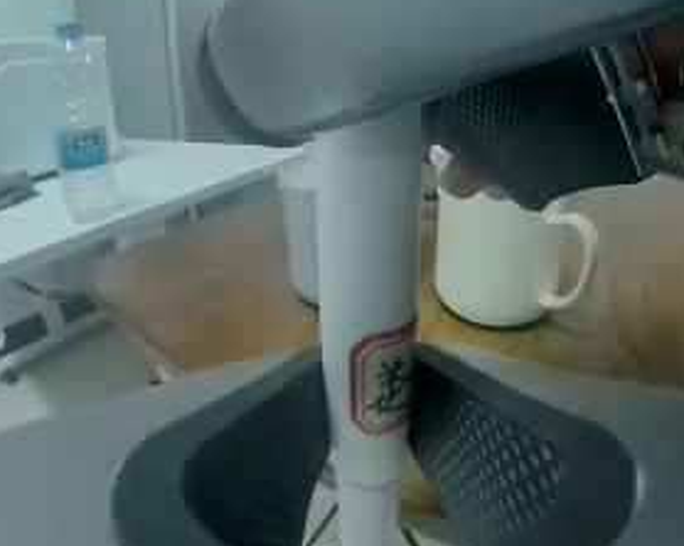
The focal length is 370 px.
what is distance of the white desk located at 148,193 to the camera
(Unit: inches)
19.9 inches

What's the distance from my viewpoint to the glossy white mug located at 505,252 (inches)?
8.3 inches

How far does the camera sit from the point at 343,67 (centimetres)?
7.1 centimetres

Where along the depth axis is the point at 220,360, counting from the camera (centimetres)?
24.3 centimetres

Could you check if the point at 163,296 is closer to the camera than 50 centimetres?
yes

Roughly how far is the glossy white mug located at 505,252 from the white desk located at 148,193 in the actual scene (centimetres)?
48.8 centimetres

